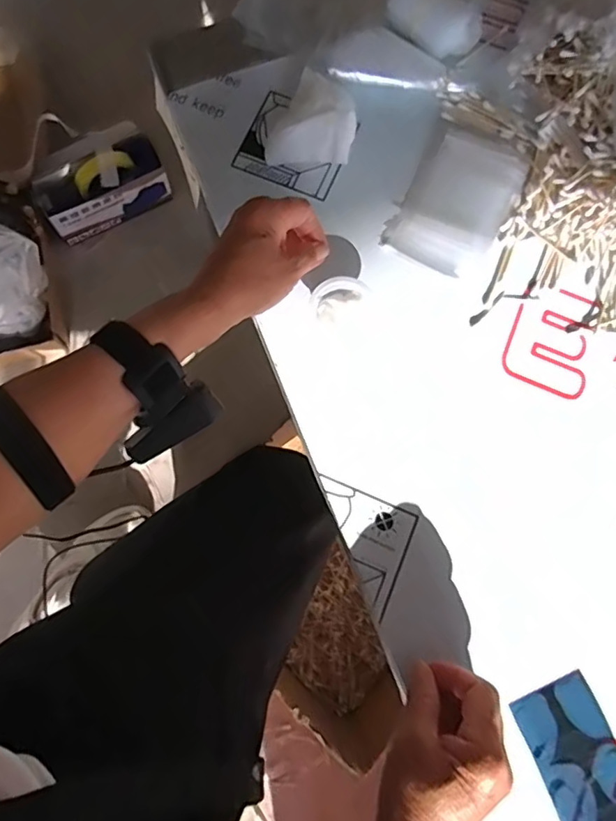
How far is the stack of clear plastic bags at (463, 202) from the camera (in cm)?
49.4
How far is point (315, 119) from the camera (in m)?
0.47
